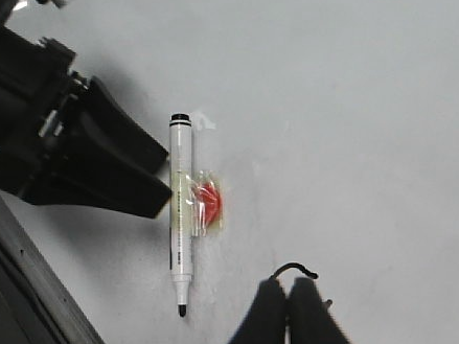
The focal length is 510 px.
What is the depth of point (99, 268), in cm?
39.1
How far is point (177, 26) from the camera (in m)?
0.411
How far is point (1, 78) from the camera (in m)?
0.262
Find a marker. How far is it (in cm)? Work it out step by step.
Position in the image: (182, 212)
Edge pixels: (180, 114), (182, 316)
Size in pixels = √((182 - 180)² + (316 - 114)²) = 202 px
True size ≈ 14.1 cm
Distance = focal length × true size / size in pixels = 510 × 14.1 / 202 = 35.6 cm
